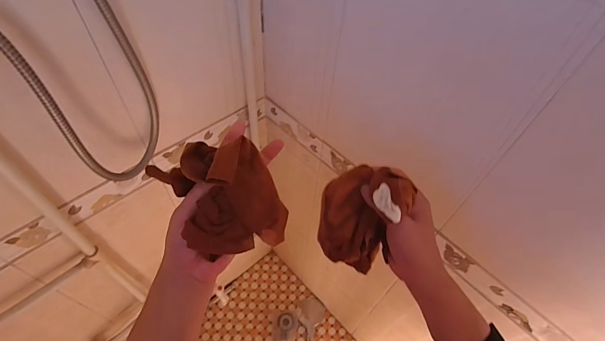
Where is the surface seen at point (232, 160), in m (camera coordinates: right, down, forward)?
(-0.058, -0.008, 0.274)

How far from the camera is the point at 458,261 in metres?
0.62

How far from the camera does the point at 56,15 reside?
0.43 meters

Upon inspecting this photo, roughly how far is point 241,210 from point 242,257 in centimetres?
133.1

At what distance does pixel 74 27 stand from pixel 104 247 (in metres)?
0.49

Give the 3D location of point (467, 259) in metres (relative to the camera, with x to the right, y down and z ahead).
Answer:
(0.302, 0.163, 0.607)

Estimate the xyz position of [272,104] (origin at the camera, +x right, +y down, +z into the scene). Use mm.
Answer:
(-74, -166, 828)

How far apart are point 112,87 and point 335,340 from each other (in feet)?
4.10

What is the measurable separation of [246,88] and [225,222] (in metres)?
0.51

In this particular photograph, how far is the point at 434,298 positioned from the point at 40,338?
0.96 meters

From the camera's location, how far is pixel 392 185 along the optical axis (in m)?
0.34

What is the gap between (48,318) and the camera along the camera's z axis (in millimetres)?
788

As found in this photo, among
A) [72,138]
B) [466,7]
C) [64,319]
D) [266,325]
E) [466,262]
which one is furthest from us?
[266,325]

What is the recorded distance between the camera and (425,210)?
368 mm

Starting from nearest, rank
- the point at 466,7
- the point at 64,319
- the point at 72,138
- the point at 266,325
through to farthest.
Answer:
1. the point at 466,7
2. the point at 72,138
3. the point at 64,319
4. the point at 266,325

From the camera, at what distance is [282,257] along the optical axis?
61.24 inches

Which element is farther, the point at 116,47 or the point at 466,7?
the point at 116,47

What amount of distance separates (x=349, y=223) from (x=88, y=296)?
789mm

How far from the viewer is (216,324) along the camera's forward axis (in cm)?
138.1

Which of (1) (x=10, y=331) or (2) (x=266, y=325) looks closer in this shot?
(1) (x=10, y=331)

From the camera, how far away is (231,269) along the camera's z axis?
5.010 ft

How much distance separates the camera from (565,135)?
0.46 meters

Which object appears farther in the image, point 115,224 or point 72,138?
point 115,224
